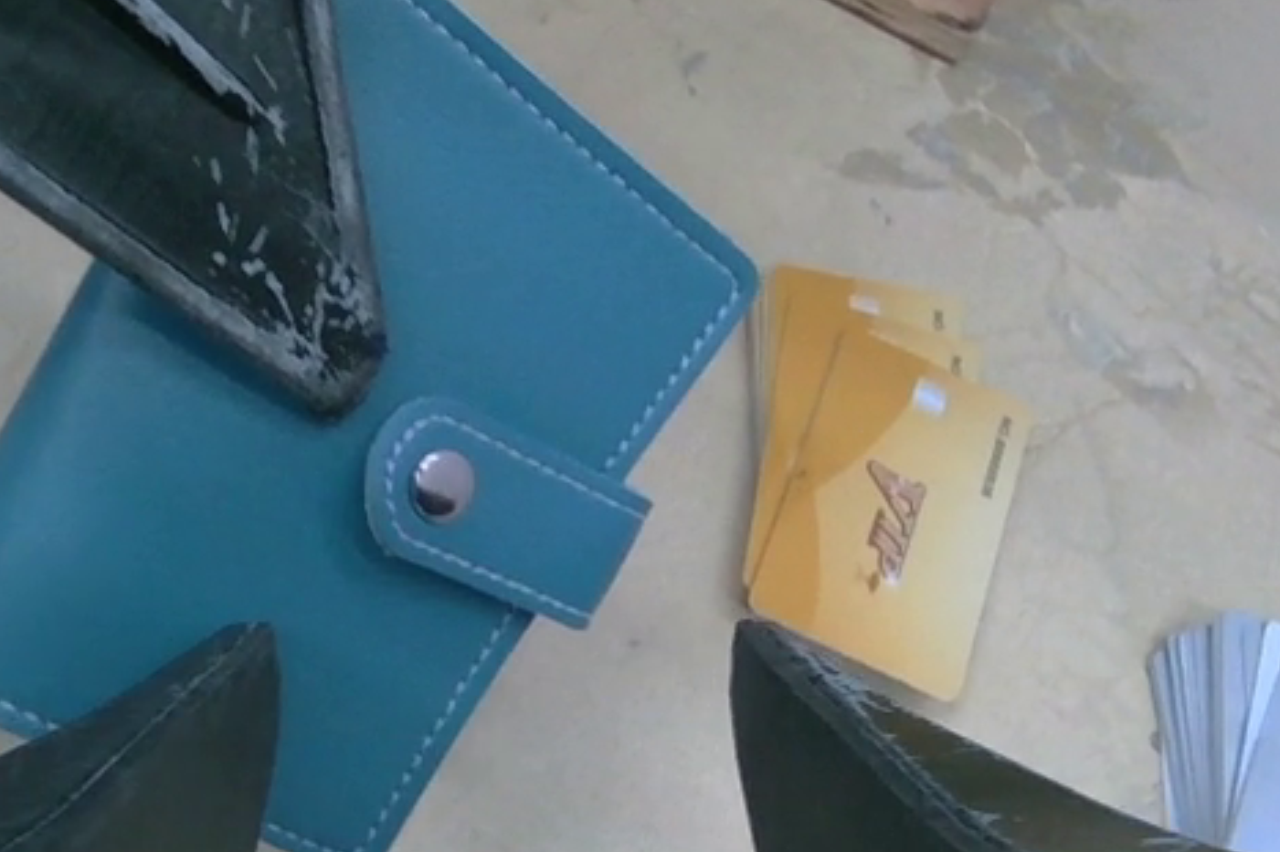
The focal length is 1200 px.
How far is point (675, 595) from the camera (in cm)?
28.7
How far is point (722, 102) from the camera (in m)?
0.351
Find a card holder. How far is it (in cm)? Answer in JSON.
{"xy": [179, 513], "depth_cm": 14.6}
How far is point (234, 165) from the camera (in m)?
0.134
